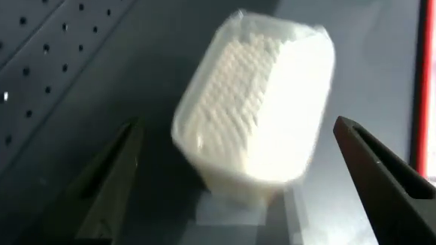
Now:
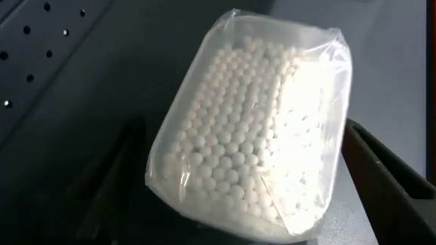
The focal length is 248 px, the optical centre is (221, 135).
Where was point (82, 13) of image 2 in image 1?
[108, 12]
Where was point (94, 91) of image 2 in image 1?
[117, 80]
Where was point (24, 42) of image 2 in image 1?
[61, 37]
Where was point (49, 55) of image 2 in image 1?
[80, 49]
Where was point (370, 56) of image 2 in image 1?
[362, 54]
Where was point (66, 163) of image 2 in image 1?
[94, 141]
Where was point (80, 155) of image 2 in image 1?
[106, 134]
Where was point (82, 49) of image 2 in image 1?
[107, 44]
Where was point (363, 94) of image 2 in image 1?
[353, 87]
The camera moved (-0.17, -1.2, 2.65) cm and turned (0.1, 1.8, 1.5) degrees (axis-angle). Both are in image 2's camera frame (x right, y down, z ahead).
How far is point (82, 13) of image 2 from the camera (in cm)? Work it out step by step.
Same point in image 1: (108, 12)
Lens distortion: small
Corrected for the turn = (108, 12) rotated by (-0.1, -1.8, -1.5) degrees = (95, 14)
Shift in x = 95 − 82 = 13 px
Pixels from centre = 95 − 221 = -126 px
Depth = (focal length × move right − pixels from centre × move ahead) ÷ shift = (248 × (-0.17) − (-126) × 2.65) ÷ 13 = (-42.16 − (-333.9)) ÷ 13 = 291.74 ÷ 13 = 22.4 cm
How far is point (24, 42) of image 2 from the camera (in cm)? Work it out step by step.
Same point in image 1: (61, 37)
Lens distortion: small
Corrected for the turn = (61, 37) rotated by (-0.1, -1.8, -1.5) degrees = (47, 40)
Shift in x = 47 − 24 = 23 px
Pixels from centre = 47 − 221 = -174 px
Depth = (focal length × move right − pixels from centre × move ahead) ÷ shift = (248 × (-0.17) − (-174) × 2.65) ÷ 23 = (-42.16 − (-461.1)) ÷ 23 = 418.94 ÷ 23 = 18.2 cm
